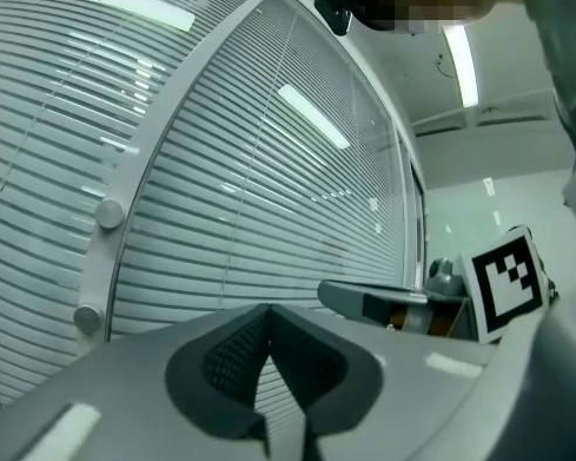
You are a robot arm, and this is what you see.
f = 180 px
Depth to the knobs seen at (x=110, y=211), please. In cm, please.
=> 13.5 centimeters
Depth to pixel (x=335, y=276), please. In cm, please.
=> 45.4 centimeters
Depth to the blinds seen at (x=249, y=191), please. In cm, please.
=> 29.3 centimeters
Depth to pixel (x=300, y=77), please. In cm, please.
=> 42.4 centimeters
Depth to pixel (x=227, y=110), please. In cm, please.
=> 26.6 centimeters
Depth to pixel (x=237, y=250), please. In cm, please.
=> 27.2 centimeters
